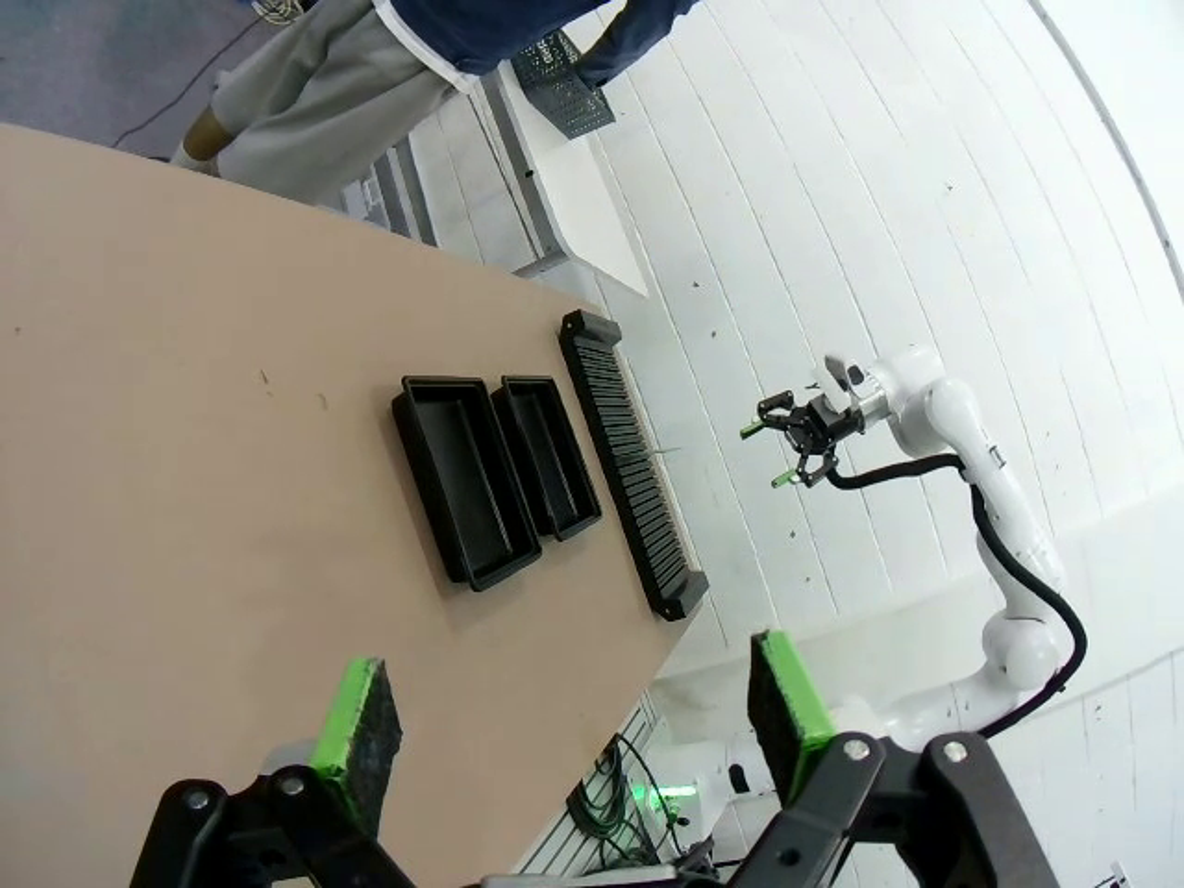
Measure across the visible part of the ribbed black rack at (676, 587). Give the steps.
Actual size ≈ 47.7 cm
Edge pixels: (580, 311), (685, 614)
Size in the image = √((685 − 580)² + (614 − 311)²) = 321 px
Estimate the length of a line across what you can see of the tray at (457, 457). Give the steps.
Actual size ≈ 19.1 cm
Edge pixels: (430, 377), (501, 580)
Size in the image = √((501 − 430)² + (580 − 377)²) = 215 px
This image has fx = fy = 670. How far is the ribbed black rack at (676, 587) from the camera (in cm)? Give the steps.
Depth = focal length × actual size / size in the image = 670 × 47.7 / 321 = 99.6 cm
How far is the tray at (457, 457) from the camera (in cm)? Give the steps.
Depth = focal length × actual size / size in the image = 670 × 19.1 / 215 = 59.5 cm
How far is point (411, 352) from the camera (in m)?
0.617
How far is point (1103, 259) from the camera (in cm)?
163.1
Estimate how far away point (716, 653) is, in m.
2.169
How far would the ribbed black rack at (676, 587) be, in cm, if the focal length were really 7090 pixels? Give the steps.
Depth = focal length × actual size / size in the image = 7090 × 47.7 / 321 = 1053.6 cm
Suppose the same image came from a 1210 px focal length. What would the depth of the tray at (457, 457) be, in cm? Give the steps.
Depth = focal length × actual size / size in the image = 1210 × 19.1 / 215 = 107.5 cm
